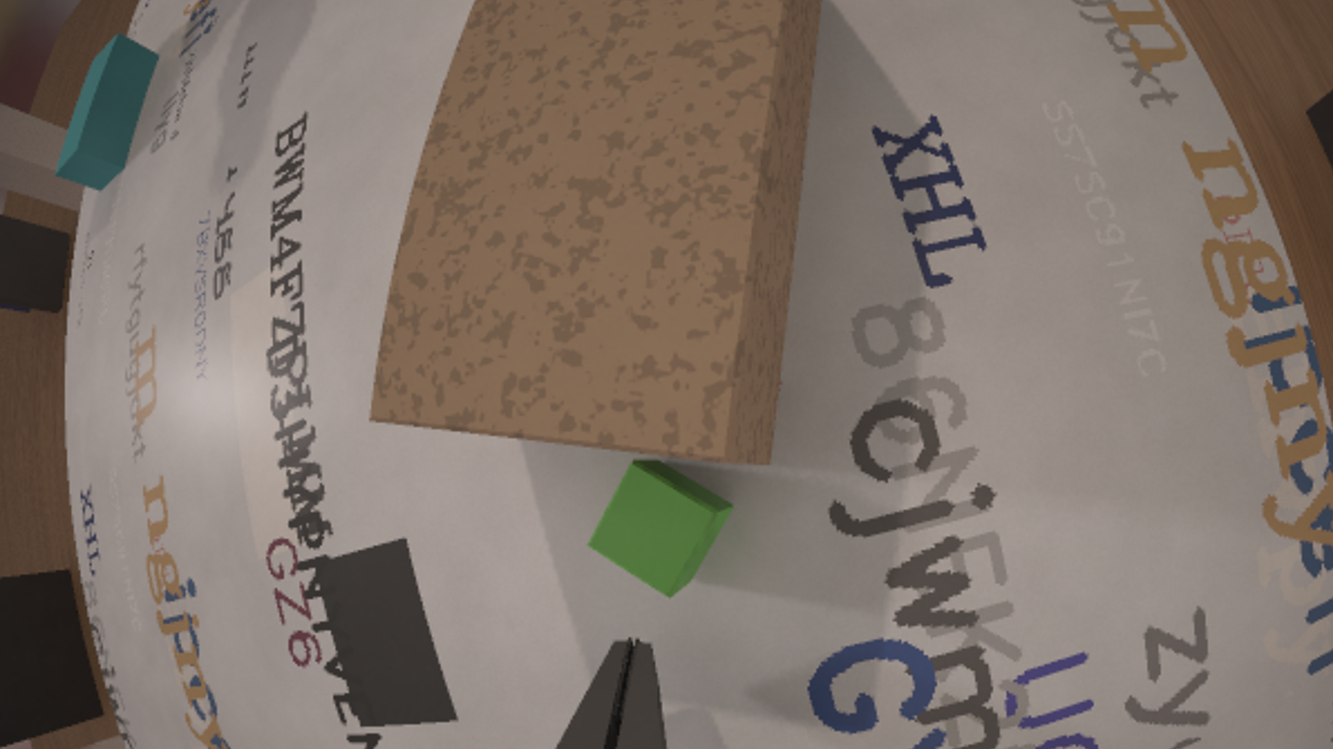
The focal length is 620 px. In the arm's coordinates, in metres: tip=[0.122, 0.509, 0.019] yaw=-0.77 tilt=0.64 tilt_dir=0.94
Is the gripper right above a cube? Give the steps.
Cube: pixel (660, 526)
Spot straight below the gripper: (658, 641)
Offset right in the picture ~ 0.005 m
Offset up in the picture ~ 0.030 m
Picture right, in the arm's axes = (cos(yaw), sin(yaw)) = (cos(-0.77), sin(-0.77)) = (0.718, -0.696)
Picture up, in the arm's axes = (-sin(yaw), cos(yaw)) = (0.696, 0.718)
Move = offset right * picture right + offset up * picture up = 0.005 * (0.718, -0.696) + 0.030 * (0.696, 0.718) = (0.024, 0.018) m
Target = tip + move = (0.122, 0.509) + (0.024, 0.018) = (0.146, 0.527) m
Distance to move = sqrt(0.024**2 + 0.018**2) = 0.030 m
Lined up (within 0.02 m)? 0.030 >= 0.02, so no
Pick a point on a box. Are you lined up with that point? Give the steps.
Box: pixel (618, 168)
Spot straight below the gripper: (658, 641)
Offset right in the picture ~ 0.007 m (measured in the arm's xy plane; from this camera angle, the point appears left of the landing spot)
Offset up in the picture ~ 0.088 m
Picture right, in the arm's axes = (cos(yaw), sin(yaw)) = (cos(-0.77), sin(-0.77)) = (0.718, -0.696)
Picture up, in the arm's axes = (-sin(yaw), cos(yaw)) = (0.696, 0.718)
Move = offset right * picture right + offset up * picture up = 0.007 * (0.718, -0.696) + 0.088 * (0.696, 0.718) = (0.066, 0.058) m
Target = tip + move = (0.122, 0.509) + (0.066, 0.058) = (0.188, 0.567) m
Distance to move = sqrt(0.066**2 + 0.058**2) = 0.088 m
Lined up (within 0.02 m)? 0.088 >= 0.02, so no
